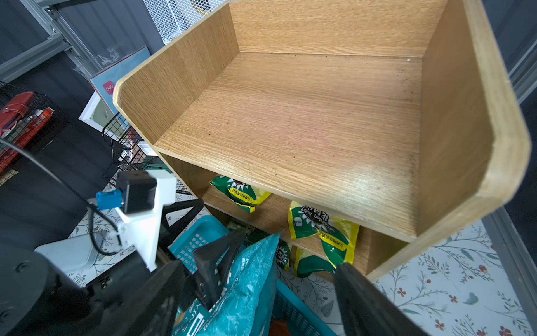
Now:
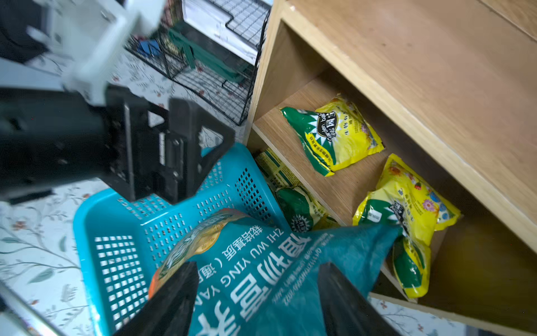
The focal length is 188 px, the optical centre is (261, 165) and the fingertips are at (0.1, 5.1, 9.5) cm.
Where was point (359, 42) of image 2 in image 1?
[194, 142]
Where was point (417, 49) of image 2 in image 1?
[233, 123]
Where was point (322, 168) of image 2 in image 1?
[245, 207]
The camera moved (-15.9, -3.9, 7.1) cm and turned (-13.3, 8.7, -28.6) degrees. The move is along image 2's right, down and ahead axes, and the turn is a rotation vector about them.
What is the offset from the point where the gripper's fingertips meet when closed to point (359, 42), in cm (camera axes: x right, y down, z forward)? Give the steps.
In image 1: (194, 142)
Lens distortion: small
Without the rotation = (194, 142) rotated by (13.3, -8.7, 28.6) degrees = (188, 52)
Disparity in x = 188 - 359 = -171 px
Pixels from centre = 188 - 261 = -73 px
Depth = (focal length × move right - pixels from centre × move ahead) / disparity = (188 × (-15.9) - (-73) × 7.1) / (-171) = (-2989.2 - (-518.3)) / (-171) = -2470.9 / (-171) = 14.4 cm
Right of the camera ≈ 7.6 cm
Down from the camera ≈ -8.8 cm
Offset = (right, down, depth) - fingertips = (7.6, -8.8, 14.4) - (0.1, 5.1, 9.5) = (7.5, -13.9, 4.9) cm
If I closed now, would that point be between the fingertips? no
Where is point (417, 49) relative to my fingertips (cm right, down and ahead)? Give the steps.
In image 1: (233, 123)
Lens distortion: small
Without the rotation = (233, 123) rotated by (13.3, -8.7, 28.6) degrees = (238, 56)
Disparity in x = 238 - 417 = -179 px
Pixels from centre = 238 - 261 = -23 px
Depth = (focal length × move right - pixels from centre × move ahead) / disparity = (188 × (-15.9) - (-23) × 7.1) / (-179) = (-2989.2 - (-163.3)) / (-179) = -2825.9 / (-179) = 15.8 cm
Right of the camera ≈ 13.2 cm
Down from the camera ≈ -9.1 cm
Offset = (right, down, depth) - fingertips = (13.2, -9.1, 15.8) - (0.1, 5.1, 9.5) = (13.1, -14.2, 6.3) cm
If I closed now, would that point be between the fingertips? no
